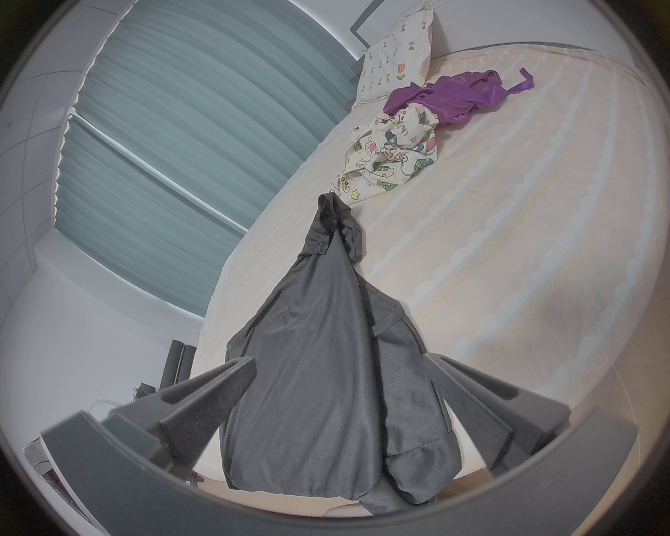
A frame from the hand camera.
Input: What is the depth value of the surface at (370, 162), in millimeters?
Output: 333 millimeters or so.
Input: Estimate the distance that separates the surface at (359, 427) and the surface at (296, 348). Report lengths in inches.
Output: Approximately 6.7 inches.
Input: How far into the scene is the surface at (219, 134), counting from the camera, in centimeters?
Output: 112.2 centimeters, roughly.
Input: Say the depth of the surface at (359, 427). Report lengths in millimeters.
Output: It's about 159 millimeters away.
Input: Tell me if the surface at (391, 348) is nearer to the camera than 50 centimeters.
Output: Yes.
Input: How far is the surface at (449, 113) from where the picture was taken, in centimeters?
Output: About 24.2 centimeters from the camera.
